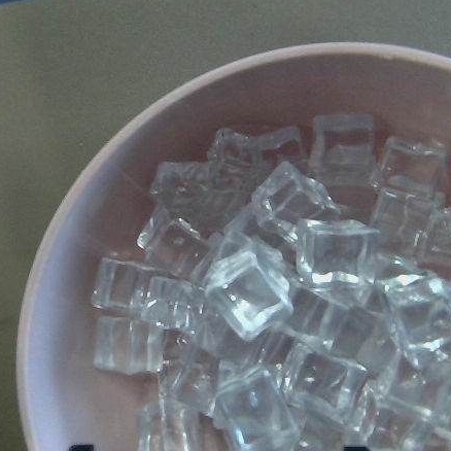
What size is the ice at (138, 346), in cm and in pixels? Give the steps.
True size ≈ 2.8 cm
Edge pixels: (96, 343), (162, 348)
Size in the image = √((162 - 96)² + (348 - 343)²) = 66 px
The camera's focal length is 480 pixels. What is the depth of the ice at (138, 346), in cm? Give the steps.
Distance from the camera = focal length × true size / size in the image = 480 × 2.8 / 66 = 20.4 cm
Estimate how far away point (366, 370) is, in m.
0.186
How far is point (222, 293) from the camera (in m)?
0.170
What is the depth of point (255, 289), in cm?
16.9
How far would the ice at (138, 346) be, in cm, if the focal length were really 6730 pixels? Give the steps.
Distance from the camera = focal length × true size / size in the image = 6730 × 2.8 / 66 = 285.5 cm
